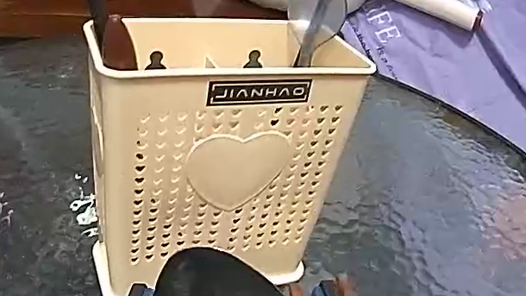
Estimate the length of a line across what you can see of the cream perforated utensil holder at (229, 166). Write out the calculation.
Physical size ≈ 13.3 cm
Edge pixels: (93, 164), (339, 154)
Size in pixels = √((339 - 93)² + (164 - 154)²) = 246 px
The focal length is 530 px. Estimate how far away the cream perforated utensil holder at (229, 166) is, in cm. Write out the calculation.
Depth = focal length × physical size / size in pixels = 530 × 13.3 / 246 = 28.7 cm
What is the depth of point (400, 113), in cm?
60.6
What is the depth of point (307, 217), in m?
0.32
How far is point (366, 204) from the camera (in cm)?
43.7
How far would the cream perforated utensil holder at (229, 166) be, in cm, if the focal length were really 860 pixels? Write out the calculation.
Depth = focal length × physical size / size in pixels = 860 × 13.3 / 246 = 46.5 cm
